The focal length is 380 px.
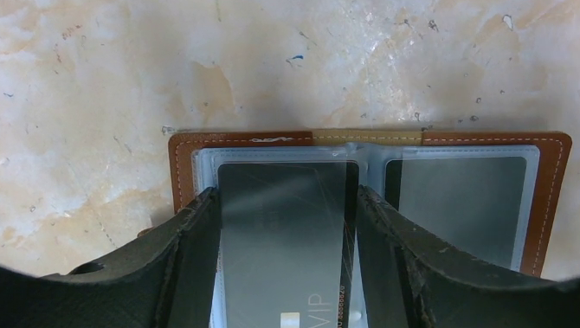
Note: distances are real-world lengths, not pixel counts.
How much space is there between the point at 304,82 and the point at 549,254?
14.4cm

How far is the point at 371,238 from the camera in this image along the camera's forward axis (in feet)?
0.380

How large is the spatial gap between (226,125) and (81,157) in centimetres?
6.0

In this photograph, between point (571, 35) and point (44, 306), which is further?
point (571, 35)

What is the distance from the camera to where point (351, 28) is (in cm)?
14.0

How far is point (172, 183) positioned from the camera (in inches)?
6.08

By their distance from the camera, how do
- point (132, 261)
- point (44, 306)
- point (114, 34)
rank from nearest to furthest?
point (44, 306) → point (132, 261) → point (114, 34)

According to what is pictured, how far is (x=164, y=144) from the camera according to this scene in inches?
5.92

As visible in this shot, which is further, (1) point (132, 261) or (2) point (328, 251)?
(2) point (328, 251)

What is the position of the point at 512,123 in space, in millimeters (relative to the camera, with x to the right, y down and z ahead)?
(94, -17, 157)

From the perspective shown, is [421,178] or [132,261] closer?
[132,261]

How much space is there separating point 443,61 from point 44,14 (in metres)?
0.151

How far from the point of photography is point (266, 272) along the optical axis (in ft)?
0.511

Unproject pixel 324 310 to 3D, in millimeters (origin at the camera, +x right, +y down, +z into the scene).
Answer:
(15, 63, 164)

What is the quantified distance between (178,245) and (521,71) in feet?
0.480

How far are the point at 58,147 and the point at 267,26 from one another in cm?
9.6

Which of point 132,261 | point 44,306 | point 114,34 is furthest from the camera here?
point 114,34

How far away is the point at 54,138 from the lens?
0.147 metres

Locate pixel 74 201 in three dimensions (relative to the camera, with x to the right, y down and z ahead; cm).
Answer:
(-9.0, 1.6, 15.6)

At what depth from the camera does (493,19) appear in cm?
14.2

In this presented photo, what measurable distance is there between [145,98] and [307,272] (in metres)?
0.096

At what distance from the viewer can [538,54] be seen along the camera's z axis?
0.485 ft

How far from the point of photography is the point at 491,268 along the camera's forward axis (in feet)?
0.241
